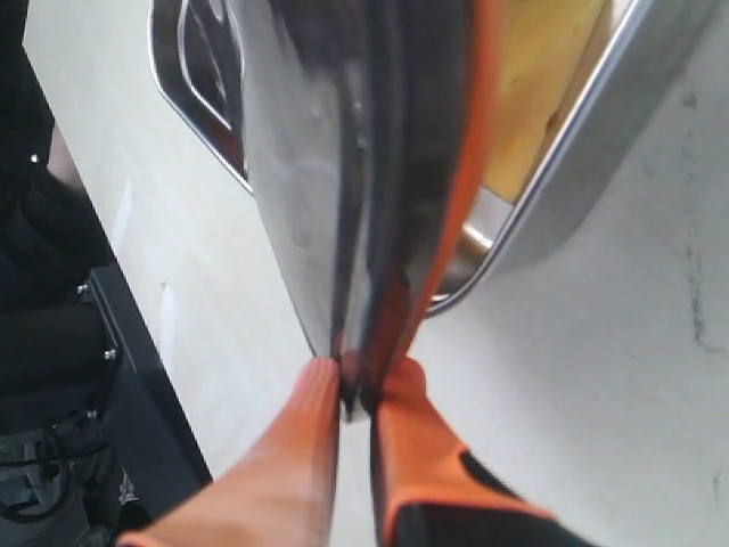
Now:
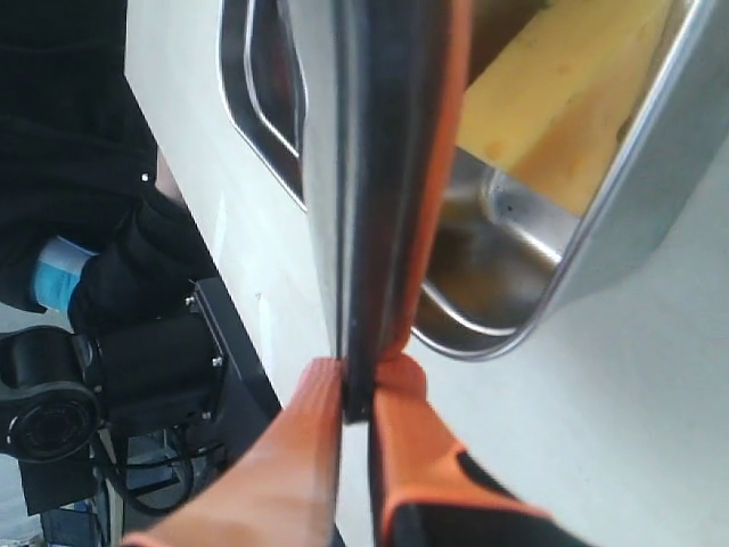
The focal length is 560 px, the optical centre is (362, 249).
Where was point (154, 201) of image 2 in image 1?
[43, 184]
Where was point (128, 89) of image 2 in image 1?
[24, 58]
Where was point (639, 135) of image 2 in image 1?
[590, 98]
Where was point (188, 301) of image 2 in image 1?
[80, 289]
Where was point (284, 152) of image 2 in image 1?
[217, 124]
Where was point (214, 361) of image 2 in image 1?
[107, 354]
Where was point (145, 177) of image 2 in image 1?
[34, 158]
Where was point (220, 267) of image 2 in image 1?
[119, 254]
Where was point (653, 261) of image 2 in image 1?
[571, 245]
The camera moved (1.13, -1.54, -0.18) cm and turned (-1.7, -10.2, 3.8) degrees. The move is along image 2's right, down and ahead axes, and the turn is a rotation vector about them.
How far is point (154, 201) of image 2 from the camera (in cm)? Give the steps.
Match in image 1: (43, 184)
Lens distortion: small
Corrected for the turn = (43, 184) rotated by (1.7, 10.2, -3.8) degrees = (159, 189)
Parallax in y = 189 - 201 = -12 px
Pixels from centre = 189 - 249 = -60 px
Depth = (focal length * move down - pixels from centre * move ahead) / parallax = (560 * (-1.54) - (-60) * (-0.18)) / (-12) = (-862.4 - 10.8) / (-12) = -873.2 / (-12) = 72.8 cm
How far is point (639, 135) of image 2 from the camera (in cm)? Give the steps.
Match in image 1: (590, 98)
Lens distortion: small
Corrected for the turn = (590, 98) rotated by (1.7, 10.2, -3.8) degrees = (707, 45)
Parallax in y = 45 - 135 = -90 px
Pixels from centre = 45 - 249 = -204 px
Depth = (focal length * move down - pixels from centre * move ahead) / parallax = (560 * (-1.54) - (-204) * (-0.18)) / (-90) = (-862.4 - 36.72) / (-90) = -899.12 / (-90) = 10.0 cm
